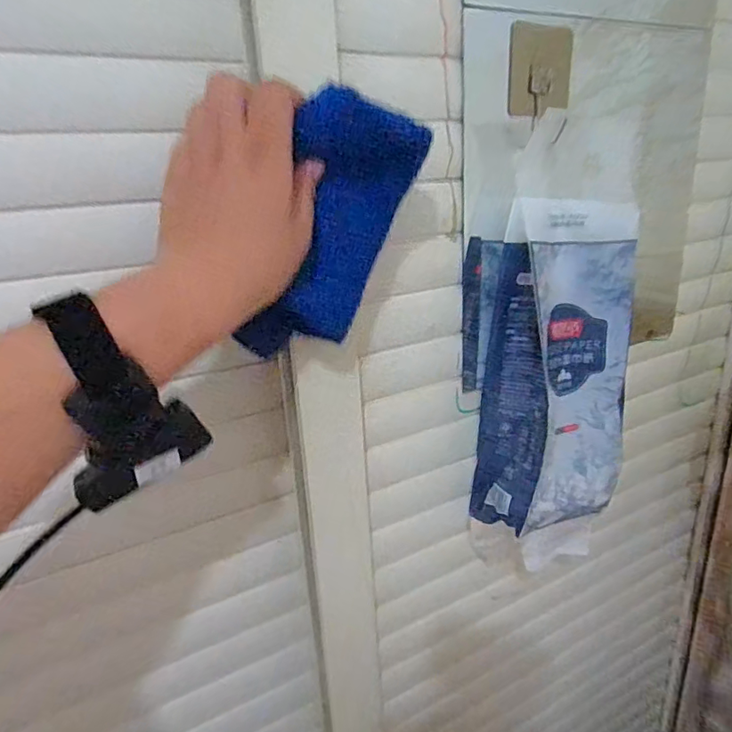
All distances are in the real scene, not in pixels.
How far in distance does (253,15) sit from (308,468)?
0.997ft

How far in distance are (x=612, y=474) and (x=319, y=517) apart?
281mm

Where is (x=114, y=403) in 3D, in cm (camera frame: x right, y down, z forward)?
(-12.0, 1.8, 25.1)

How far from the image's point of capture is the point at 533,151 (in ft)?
1.364

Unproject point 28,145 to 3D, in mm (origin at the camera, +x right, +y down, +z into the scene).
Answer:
(-246, -161, 382)

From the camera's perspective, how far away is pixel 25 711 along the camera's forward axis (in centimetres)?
40.3

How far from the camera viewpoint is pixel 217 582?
0.466m

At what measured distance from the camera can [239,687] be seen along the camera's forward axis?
0.514 meters

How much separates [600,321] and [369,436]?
229 mm

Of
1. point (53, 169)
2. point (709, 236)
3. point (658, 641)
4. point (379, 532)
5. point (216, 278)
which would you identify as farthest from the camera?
point (658, 641)

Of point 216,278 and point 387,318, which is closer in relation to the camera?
point 216,278

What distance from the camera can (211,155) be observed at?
0.276 m

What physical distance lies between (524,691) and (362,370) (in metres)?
0.513

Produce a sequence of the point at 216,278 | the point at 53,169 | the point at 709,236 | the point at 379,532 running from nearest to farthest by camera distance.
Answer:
the point at 216,278 < the point at 53,169 < the point at 379,532 < the point at 709,236

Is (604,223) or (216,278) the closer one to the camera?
(216,278)

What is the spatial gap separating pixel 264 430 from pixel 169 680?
0.252 metres

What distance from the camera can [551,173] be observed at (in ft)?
1.430

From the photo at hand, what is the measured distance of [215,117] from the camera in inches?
11.05

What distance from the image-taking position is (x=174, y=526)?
42.0 centimetres

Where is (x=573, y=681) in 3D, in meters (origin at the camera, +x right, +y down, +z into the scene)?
(0.282, 0.430, 0.713)

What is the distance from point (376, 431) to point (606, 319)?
0.742ft

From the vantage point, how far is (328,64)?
1.092 feet

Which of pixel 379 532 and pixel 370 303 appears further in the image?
pixel 379 532
